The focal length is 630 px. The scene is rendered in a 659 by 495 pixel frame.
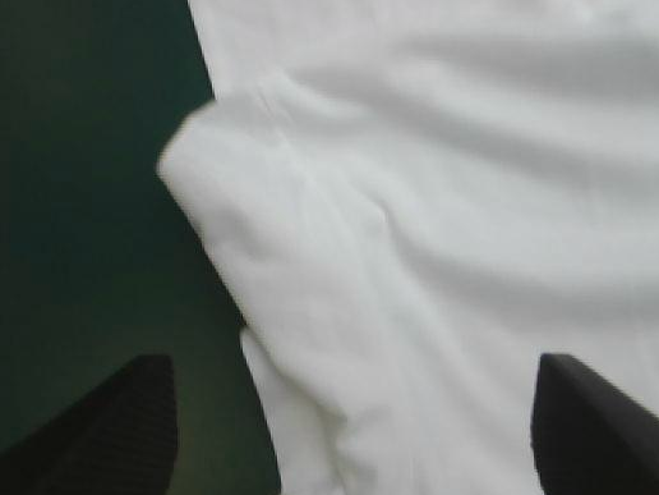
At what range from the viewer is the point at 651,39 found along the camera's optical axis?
0.270 meters

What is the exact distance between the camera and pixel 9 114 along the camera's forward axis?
1.000 feet

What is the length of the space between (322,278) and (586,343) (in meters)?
0.121

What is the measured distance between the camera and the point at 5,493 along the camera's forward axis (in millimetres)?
75

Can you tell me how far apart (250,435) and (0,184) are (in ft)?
0.549

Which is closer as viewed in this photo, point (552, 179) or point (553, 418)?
point (553, 418)

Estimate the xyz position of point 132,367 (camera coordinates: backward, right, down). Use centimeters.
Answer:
(-11.0, -3.4, 2.1)

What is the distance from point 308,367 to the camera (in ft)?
0.880

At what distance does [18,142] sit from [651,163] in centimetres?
29.0

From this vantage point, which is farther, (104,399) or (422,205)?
(422,205)

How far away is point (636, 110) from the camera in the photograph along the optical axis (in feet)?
0.896

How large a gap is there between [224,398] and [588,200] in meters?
0.189

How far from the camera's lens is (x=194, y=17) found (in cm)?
29.1

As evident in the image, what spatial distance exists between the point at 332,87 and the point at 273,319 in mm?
108

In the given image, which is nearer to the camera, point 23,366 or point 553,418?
point 553,418

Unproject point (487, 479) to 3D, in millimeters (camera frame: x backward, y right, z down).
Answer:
(-285, 71, 104)

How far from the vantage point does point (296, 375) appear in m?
0.269

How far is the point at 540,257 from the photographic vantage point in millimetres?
281

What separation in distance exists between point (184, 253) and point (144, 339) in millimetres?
44

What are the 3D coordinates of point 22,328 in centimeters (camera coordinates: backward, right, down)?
(-30.9, -14.5, 3.8)

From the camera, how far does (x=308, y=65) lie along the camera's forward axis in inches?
11.32
